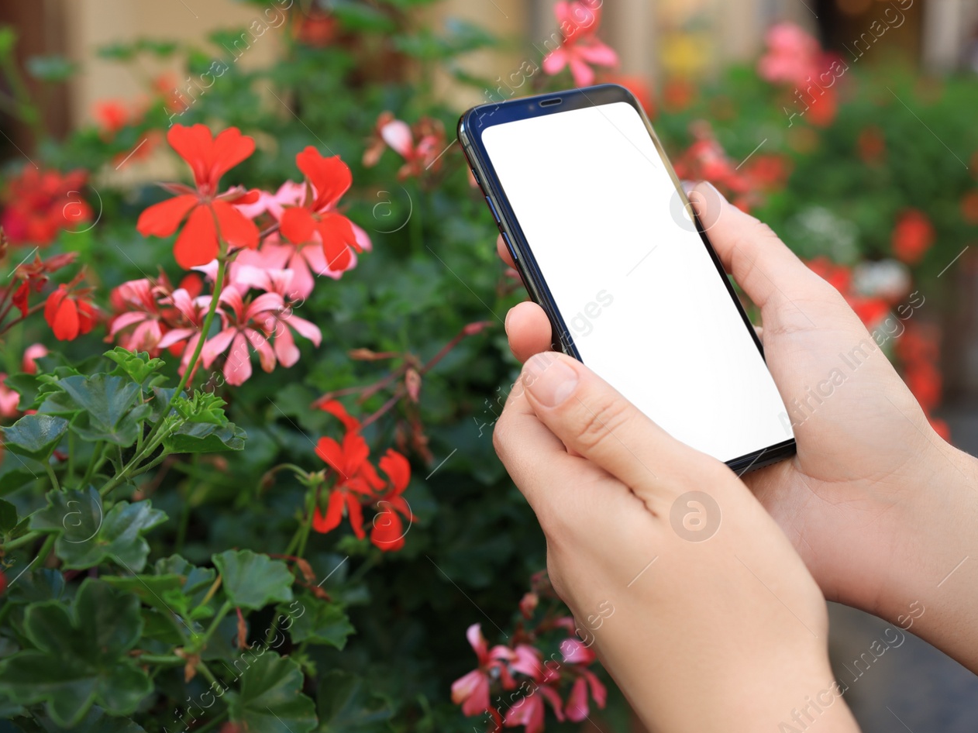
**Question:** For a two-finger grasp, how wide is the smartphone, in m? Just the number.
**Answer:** 0.062

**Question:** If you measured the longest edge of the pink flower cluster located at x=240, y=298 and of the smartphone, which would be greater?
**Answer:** smartphone

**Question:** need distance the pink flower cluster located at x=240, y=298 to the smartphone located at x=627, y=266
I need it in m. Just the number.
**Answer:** 0.141

